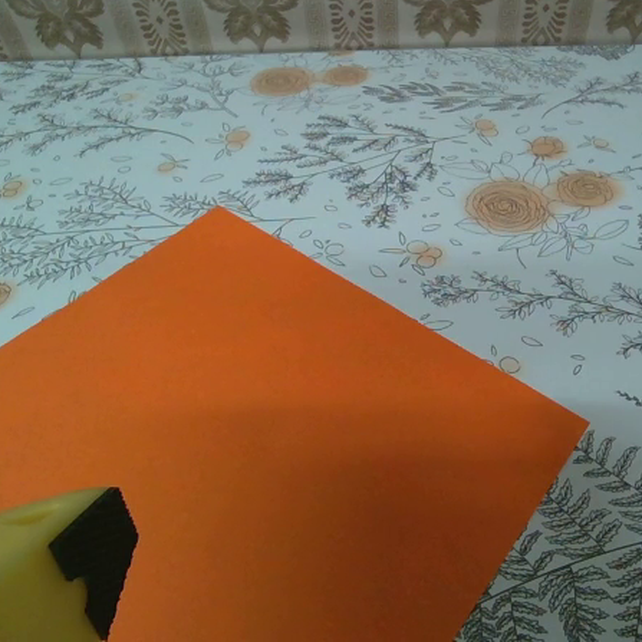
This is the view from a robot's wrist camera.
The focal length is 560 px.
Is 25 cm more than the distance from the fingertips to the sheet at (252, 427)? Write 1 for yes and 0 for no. 1
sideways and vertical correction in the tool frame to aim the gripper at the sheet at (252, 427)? left by 5.1 cm / down by 5.1 cm
